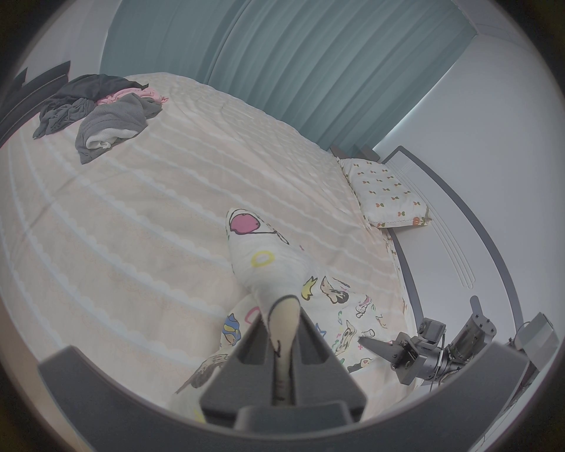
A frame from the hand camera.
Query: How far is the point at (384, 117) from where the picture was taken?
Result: 109.4 cm
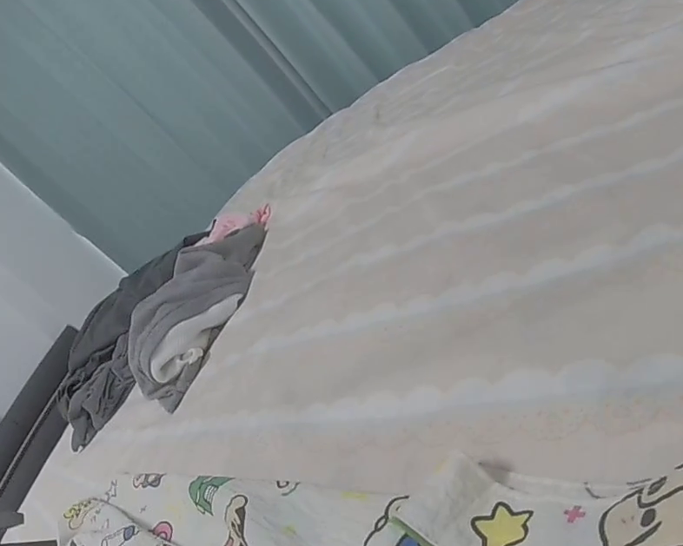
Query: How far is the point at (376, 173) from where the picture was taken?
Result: 57.8 cm
